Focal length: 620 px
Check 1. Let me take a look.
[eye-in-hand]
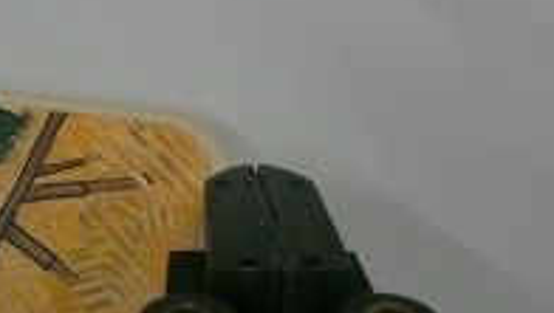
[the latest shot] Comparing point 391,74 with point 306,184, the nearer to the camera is point 306,184.
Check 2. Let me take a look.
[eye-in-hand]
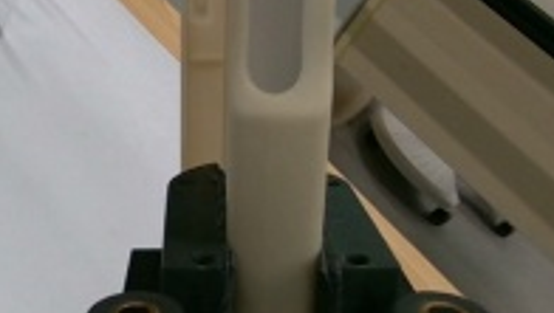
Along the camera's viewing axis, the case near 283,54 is 7.3 centimetres out.
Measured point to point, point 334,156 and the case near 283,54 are 186.8 centimetres apart.
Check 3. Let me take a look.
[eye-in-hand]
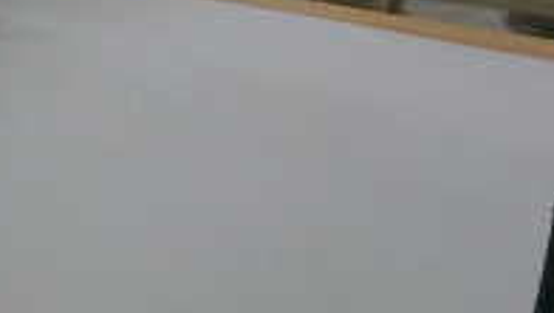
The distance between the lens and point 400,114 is 32.8 centimetres.
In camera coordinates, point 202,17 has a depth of 44.7 centimetres.
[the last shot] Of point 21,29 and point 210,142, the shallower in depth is point 210,142.
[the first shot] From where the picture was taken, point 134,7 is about 14.6 centimetres away.
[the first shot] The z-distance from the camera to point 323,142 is 13.2 centimetres.
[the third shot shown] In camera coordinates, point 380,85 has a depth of 35.6 centimetres.
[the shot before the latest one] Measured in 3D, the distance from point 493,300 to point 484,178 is 53.8 centimetres.
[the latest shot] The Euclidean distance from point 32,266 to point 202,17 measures 27.3 centimetres.
